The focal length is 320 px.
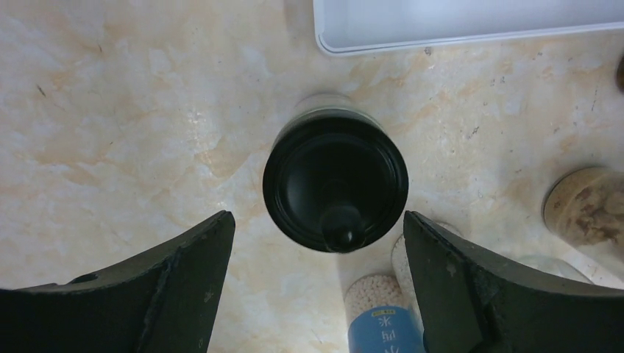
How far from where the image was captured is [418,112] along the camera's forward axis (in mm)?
231

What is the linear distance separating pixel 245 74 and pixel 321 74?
54mm

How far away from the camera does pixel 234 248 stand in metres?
0.27

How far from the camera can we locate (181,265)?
9.1 cm

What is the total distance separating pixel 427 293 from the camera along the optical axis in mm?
115

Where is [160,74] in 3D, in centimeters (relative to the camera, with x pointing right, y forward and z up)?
(-11.1, 22.2, 7.2)

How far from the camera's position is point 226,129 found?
0.23 metres

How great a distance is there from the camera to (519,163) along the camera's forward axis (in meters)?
0.24

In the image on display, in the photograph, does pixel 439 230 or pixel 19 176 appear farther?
pixel 19 176

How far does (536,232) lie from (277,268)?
0.22 meters

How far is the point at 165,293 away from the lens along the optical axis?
0.08 metres

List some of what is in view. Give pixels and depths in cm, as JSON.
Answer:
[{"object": "brown jar", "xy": [589, 209], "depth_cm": 22.4}, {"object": "black-capped bottle", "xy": [334, 183], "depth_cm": 12.7}, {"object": "blue-labelled jar", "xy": [378, 309], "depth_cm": 23.8}, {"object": "white tray", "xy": [472, 33], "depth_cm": 21.3}]

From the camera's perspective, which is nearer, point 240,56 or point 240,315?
point 240,56

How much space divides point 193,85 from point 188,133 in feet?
0.12

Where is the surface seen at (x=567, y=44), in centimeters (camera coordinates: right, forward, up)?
(17.2, 21.5, 9.1)

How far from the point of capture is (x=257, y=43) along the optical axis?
0.707 ft

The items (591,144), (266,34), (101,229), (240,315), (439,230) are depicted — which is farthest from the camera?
(240,315)

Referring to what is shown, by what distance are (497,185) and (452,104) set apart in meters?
0.08
